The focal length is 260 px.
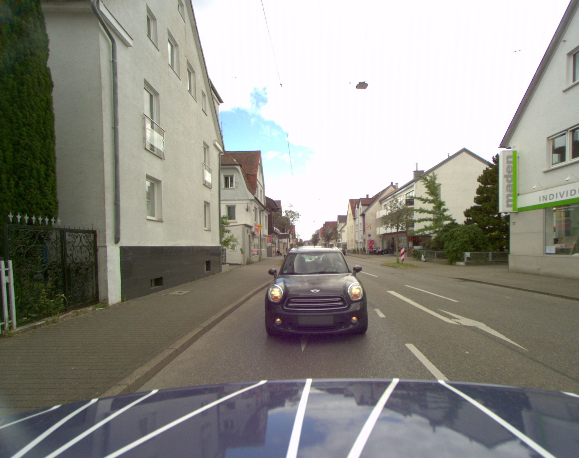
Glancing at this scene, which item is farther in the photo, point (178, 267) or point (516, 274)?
point (516, 274)

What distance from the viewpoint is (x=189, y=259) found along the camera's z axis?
36.0ft

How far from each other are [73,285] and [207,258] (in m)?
6.92

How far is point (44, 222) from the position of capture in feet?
18.1

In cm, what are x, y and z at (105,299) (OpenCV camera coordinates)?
(-444, 174, 650)

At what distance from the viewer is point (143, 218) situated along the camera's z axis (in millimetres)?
8172

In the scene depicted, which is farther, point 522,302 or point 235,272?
point 235,272

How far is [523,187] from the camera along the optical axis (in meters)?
12.0

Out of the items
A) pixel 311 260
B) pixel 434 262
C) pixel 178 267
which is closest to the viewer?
pixel 311 260

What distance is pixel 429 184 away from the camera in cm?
2519

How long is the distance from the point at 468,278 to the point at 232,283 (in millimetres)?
11213

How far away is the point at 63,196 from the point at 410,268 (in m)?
17.8

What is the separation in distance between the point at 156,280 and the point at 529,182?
16.6 m

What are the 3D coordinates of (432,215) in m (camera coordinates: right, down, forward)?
(17.22, -1.60, 29.56)

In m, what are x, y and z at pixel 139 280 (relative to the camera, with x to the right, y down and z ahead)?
(-4.33, 1.55, 7.80)

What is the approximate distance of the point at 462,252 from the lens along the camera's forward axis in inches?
667

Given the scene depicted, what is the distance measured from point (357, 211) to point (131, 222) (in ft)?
160

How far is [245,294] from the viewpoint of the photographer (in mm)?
8906

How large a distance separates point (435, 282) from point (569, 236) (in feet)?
20.8

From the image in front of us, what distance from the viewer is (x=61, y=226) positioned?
6.62 m

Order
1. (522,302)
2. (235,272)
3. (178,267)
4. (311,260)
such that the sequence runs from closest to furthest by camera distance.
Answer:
(311,260) < (522,302) < (178,267) < (235,272)

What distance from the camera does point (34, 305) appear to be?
534cm

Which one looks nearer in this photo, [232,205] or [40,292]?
[40,292]
